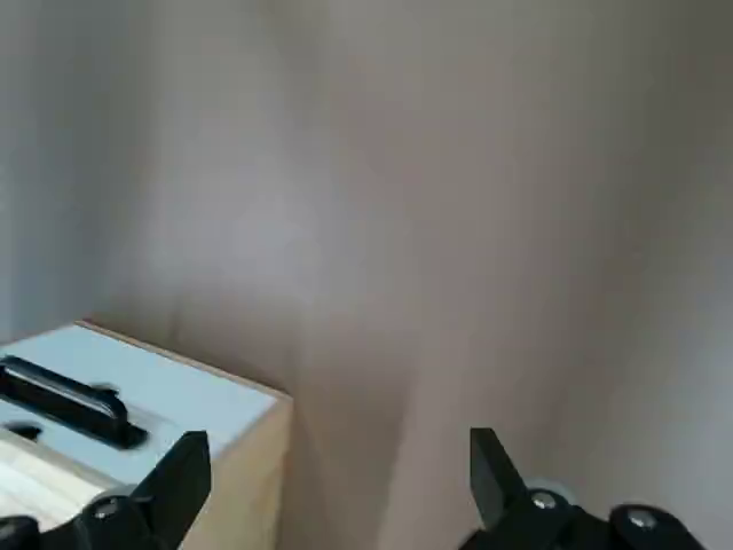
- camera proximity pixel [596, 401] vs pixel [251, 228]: Pixel [596, 401]
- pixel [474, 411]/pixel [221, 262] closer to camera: Pixel [474, 411]
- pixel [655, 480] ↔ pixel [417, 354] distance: 25 cm
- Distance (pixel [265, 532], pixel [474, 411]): 31 cm
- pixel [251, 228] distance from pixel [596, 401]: 40 cm
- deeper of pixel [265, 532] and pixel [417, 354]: Pixel [265, 532]
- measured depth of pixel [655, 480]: 41 cm
